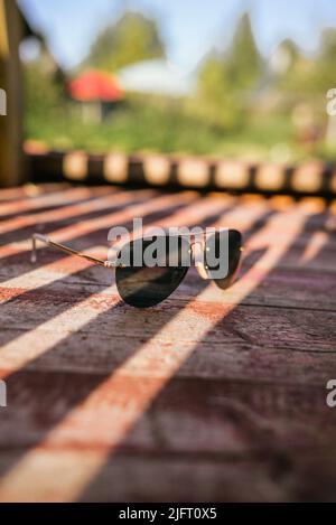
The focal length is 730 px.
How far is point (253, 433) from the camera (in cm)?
38.3
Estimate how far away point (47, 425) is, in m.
0.38
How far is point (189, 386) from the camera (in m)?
0.41
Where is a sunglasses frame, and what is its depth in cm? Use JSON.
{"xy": [115, 262], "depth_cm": 51.8}
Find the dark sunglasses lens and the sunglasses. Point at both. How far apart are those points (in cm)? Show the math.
Dark sunglasses lens: pixel (150, 278), depth ≈ 52.0 cm
Sunglasses: pixel (166, 265), depth ≈ 53.3 cm
Gap across the image ≈ 1.4 cm
Depth gap = 53.3 - 52.0 = 1.3 cm
Straight-line distance = √(gap across the image² + depth gap²) = √(1.4² + 1.3²) = 1.9 cm
